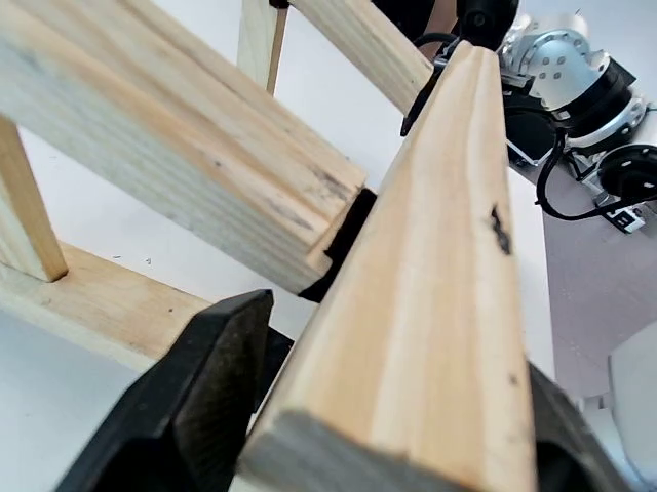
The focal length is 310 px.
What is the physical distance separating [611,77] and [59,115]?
0.381 metres

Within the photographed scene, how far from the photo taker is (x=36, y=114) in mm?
62

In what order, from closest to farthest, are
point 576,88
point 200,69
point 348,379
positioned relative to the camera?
point 348,379
point 200,69
point 576,88

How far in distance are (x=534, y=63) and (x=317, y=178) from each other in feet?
1.013

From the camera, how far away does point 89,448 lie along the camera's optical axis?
0.165ft

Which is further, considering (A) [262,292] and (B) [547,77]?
(B) [547,77]

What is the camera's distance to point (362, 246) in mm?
65

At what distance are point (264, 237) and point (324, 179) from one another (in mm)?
19

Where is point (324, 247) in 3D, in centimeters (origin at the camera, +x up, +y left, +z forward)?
(0.5, 0.3, 7.0)

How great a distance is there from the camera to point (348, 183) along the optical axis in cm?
7.6

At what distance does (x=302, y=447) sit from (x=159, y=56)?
8.3cm

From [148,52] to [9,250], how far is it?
0.367 ft

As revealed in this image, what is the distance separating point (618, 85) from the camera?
26.6cm

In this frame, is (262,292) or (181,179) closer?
(181,179)

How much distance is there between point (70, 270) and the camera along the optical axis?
0.473ft

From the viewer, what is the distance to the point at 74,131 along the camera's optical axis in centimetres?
6.3

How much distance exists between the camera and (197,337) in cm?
6.4

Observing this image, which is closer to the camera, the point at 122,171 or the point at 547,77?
the point at 122,171

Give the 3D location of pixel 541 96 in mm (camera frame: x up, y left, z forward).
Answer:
(157, -184, 282)

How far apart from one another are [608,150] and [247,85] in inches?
14.08

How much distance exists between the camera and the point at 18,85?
59mm

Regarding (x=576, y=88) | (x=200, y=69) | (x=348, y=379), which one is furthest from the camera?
(x=576, y=88)

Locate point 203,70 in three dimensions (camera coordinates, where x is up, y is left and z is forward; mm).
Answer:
(45, 31, 71)
